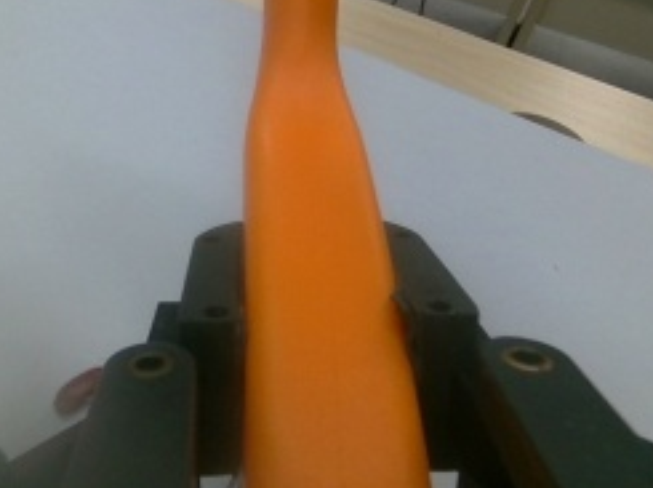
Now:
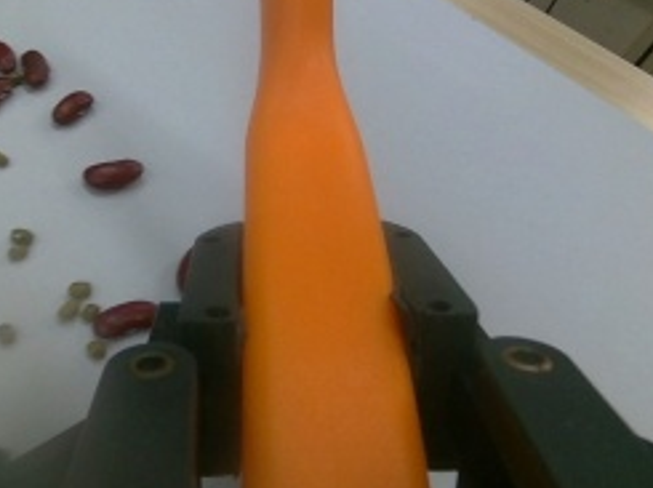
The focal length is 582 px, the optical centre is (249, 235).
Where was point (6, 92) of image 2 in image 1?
out of view
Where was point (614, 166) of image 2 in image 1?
[389, 124]
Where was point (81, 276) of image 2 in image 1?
out of view
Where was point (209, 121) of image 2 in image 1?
out of view
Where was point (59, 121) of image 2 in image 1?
out of view
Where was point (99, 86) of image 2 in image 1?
out of view
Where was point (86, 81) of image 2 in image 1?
out of view
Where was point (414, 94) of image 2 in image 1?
[192, 98]
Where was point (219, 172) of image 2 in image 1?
out of view
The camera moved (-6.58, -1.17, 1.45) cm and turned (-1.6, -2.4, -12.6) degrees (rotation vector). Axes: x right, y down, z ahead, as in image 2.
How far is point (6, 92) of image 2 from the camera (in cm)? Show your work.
Same point in image 1: out of view, so can't triangulate
Depth ~ 18.4 cm
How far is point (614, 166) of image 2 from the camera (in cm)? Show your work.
Same point in image 1: (389, 124)
Lens distortion: small
Without the rotation = (389, 124) rotated by (1.6, 2.4, 12.6) degrees = (439, 142)
Parallax in x = 439 - 614 = -175 px
Pixels from centre = 439 - 249 = 190 px
Depth = (focal length * move right - pixels from centre * move ahead) / parallax = (582 * (-6.58) - 190 * 1.45) / (-175) = (-3829.56 - 275.5) / (-175) = -4105.06 / (-175) = 23.5 cm
